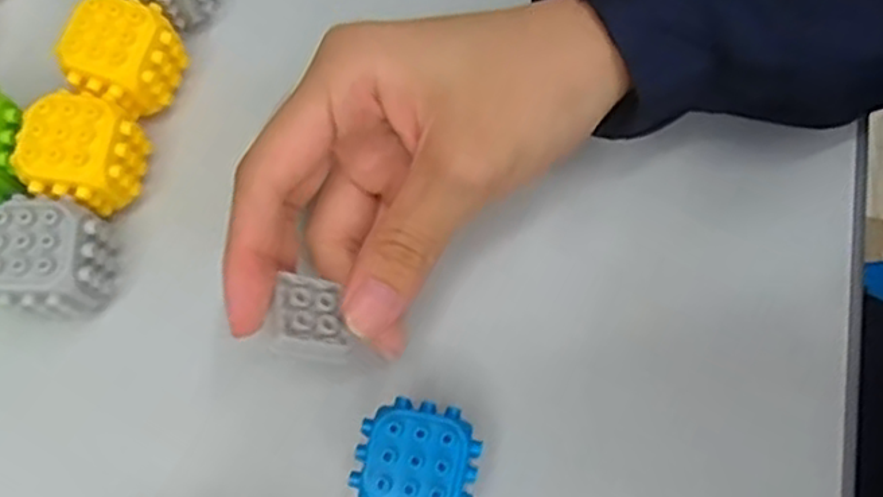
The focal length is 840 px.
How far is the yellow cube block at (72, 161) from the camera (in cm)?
28.9
